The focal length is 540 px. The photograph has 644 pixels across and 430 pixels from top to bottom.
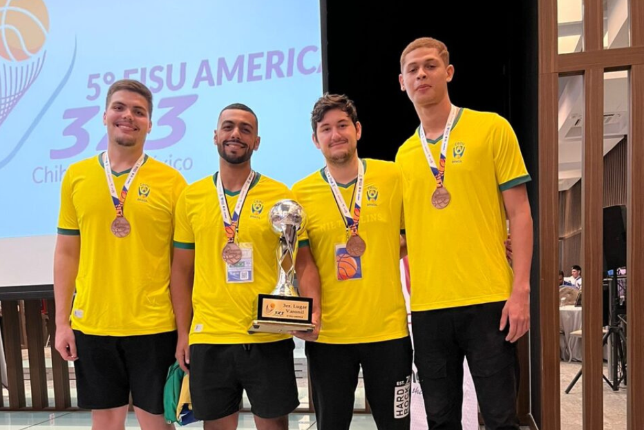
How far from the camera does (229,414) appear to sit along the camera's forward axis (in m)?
2.10

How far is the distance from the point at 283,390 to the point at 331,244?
1.95ft

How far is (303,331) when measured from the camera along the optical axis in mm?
1941

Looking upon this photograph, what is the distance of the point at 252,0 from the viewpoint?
352 centimetres

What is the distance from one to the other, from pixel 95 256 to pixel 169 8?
211cm

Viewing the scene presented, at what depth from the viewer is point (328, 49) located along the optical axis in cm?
371

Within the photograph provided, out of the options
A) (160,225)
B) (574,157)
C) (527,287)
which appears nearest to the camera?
(527,287)

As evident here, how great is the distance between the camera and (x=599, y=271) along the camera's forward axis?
7.89ft

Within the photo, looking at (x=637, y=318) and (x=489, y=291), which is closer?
(x=489, y=291)

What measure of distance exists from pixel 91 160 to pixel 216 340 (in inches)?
38.3

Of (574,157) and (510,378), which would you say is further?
(574,157)

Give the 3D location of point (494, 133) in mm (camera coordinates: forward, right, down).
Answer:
(1964, 629, -299)

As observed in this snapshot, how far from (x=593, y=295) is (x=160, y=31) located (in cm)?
305

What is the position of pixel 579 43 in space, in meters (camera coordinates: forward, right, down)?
(6.50, 3.12, -2.07)

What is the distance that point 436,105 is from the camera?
204 centimetres

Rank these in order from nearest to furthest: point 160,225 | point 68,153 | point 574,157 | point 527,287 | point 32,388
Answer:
point 527,287
point 160,225
point 68,153
point 32,388
point 574,157

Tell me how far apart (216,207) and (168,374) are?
2.34ft

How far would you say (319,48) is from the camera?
11.4 ft

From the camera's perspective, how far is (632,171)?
94.6 inches

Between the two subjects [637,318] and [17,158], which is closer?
[637,318]

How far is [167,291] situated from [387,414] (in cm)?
101

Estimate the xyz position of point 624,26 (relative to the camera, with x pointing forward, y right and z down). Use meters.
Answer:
(5.83, 3.28, -2.04)

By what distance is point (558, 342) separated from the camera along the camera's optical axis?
2.40m
